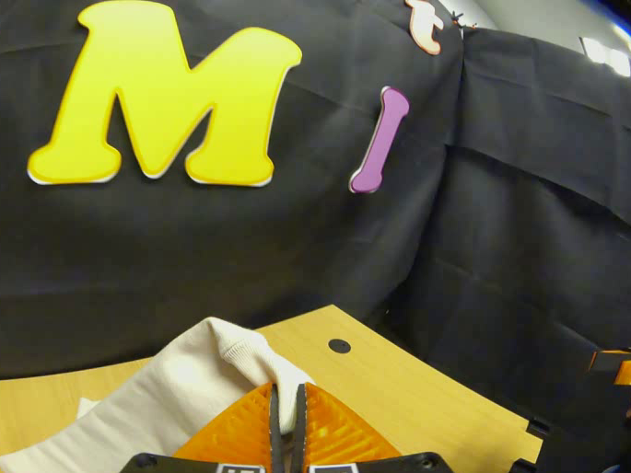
Going by depth from the camera, is the point at x=354, y=102 the nearer one relative to the point at x=77, y=164?
A: Yes B: No
B
What is the depth value of the point at x=477, y=169?
A: 209 mm B: 826 mm C: 105 mm D: 415 mm
B
quick check: the point at x=140, y=245 or the point at x=356, y=315 closer to cam?
A: the point at x=356, y=315 B: the point at x=140, y=245
B
Which one is farther, camera-wise: the point at x=316, y=224 or the point at x=142, y=70?
A: the point at x=316, y=224 B: the point at x=142, y=70
A
